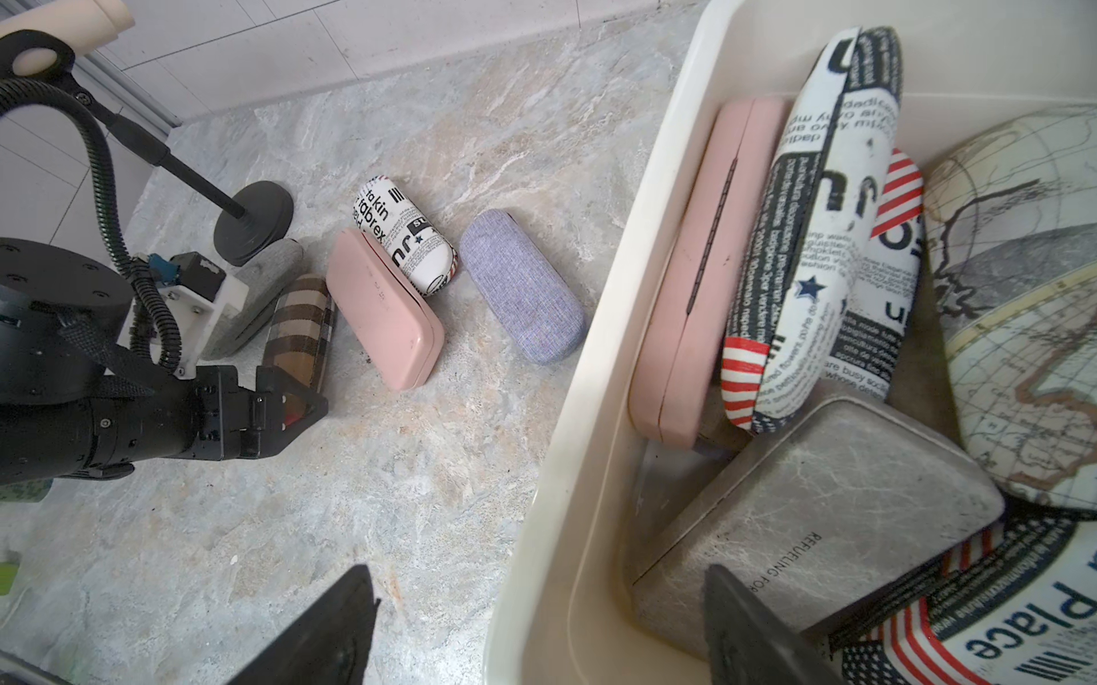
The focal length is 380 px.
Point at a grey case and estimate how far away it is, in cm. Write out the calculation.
Location: (535, 305)
Endpoints: (492, 309), (550, 265)
Span in pixels = sqrt((550 - 492)^2 + (309 - 265)^2) = 73 px
Real span: about 6.2 cm
Distance = focal length * real span / span in pixels = 380 * 6.2 / 73 = 32.3 cm
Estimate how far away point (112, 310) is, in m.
0.220
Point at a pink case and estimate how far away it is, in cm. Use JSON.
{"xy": [390, 317], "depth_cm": 34.5}
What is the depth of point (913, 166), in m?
0.199
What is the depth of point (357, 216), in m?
0.422
